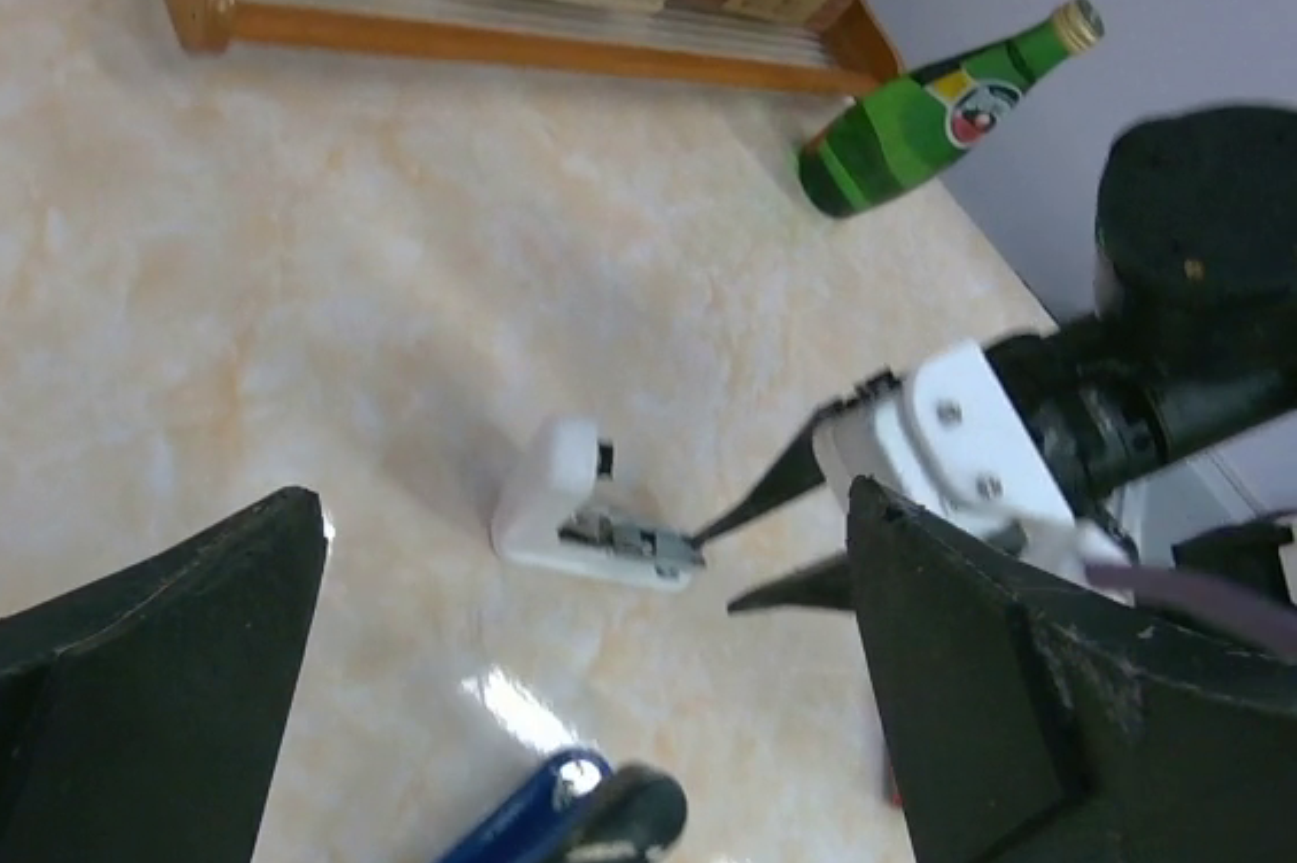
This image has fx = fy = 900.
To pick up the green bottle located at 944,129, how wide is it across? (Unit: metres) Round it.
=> 0.05 metres
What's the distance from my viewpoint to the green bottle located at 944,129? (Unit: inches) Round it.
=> 21 inches
